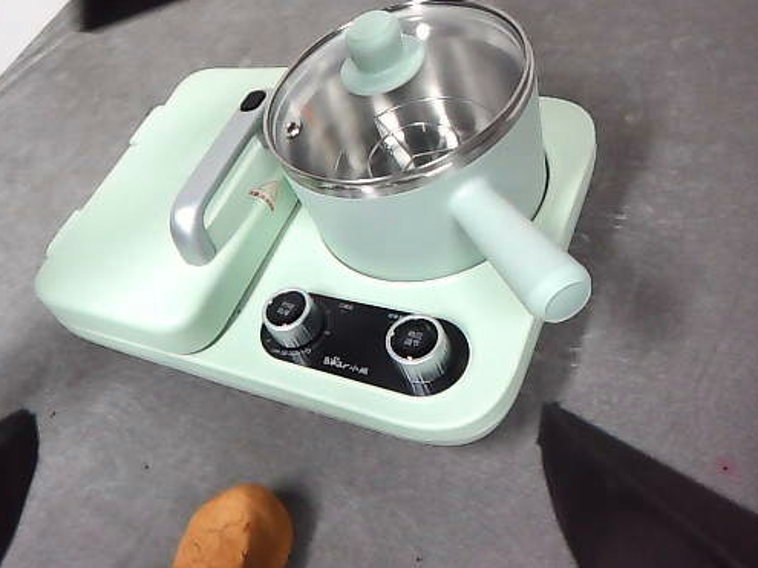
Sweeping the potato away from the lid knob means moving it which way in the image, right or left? Left
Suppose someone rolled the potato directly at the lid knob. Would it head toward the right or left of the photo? Right
